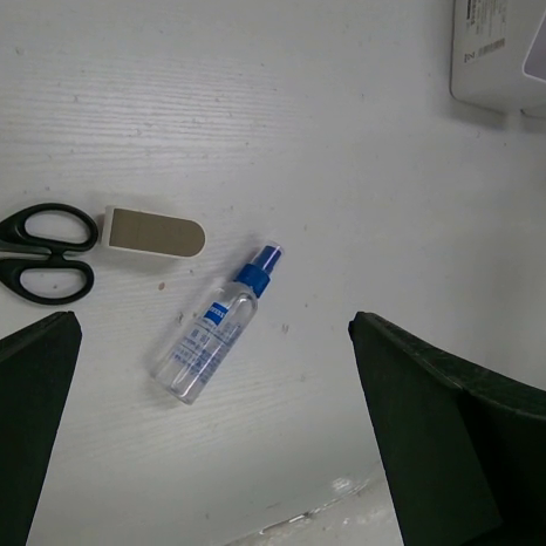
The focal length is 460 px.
<question>which way should the beige eraser block at (131, 230) move sideways to be horizontally centered in the image? one word please.</question>
<answer>right</answer>
<question>In the camera image, is the unsorted bottle up or down from the beige eraser block at (131, 230)?</question>
<answer>down</answer>
<question>Does the beige eraser block at (131, 230) have a width larger than 60 millimetres? Return a boolean.</question>
<answer>false</answer>
